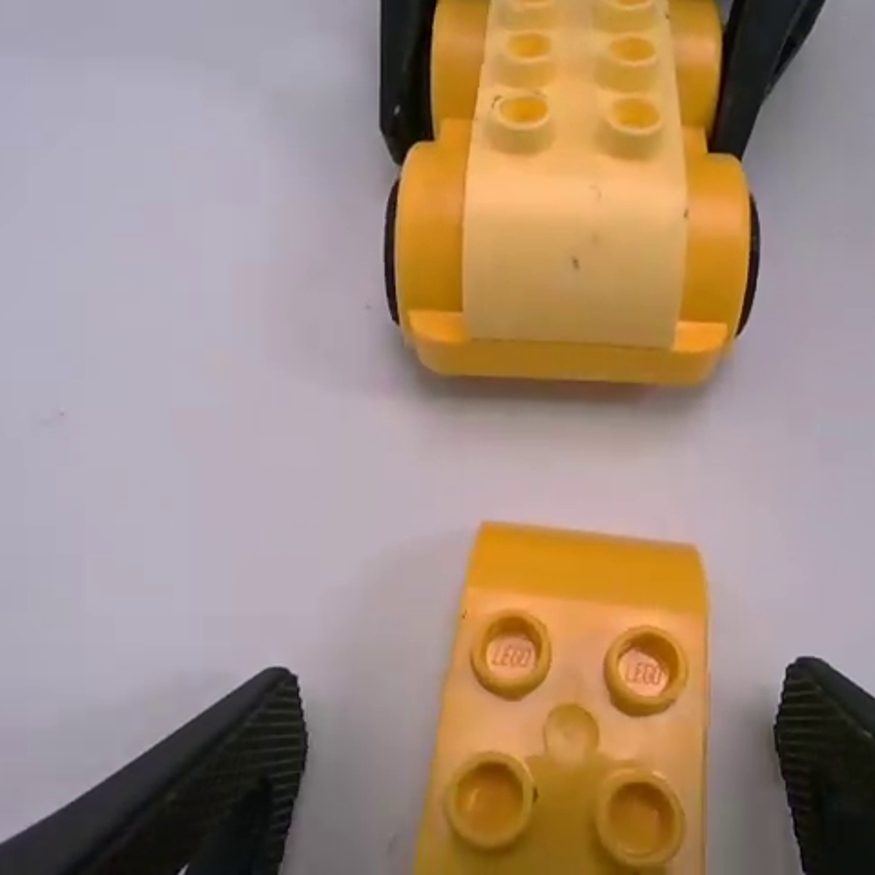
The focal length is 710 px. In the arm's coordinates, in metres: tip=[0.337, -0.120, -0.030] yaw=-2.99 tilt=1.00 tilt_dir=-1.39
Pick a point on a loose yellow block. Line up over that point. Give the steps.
Loose yellow block: at (569, 733)
Where the gripper would land: (542, 702)
Gap right in the picture ≈ 0.003 m
Gap up in the picture ≈ -0.006 m
Picture right, in the arm's axes = (cos(yaw), sin(yaw)) = (cos(-2.99), sin(-2.99)) = (-0.989, -0.151)
Picture up, in the arm's axes = (-sin(yaw), cos(yaw)) = (0.151, -0.989)
Move = gap right × picture right + gap up × picture up = 0.003 × (-0.989, -0.151) + (-0.006) × (0.151, -0.989) = (-0.004, 0.005) m
Target = tip + move = (0.337, -0.120) + (-0.004, 0.005) = (0.333, -0.115) m
Distance to move = √((-0.004)² + 0.005²) = 0.006 m
Lined up before the move (within 0.02 m)? 0.006 < 0.02, so yes
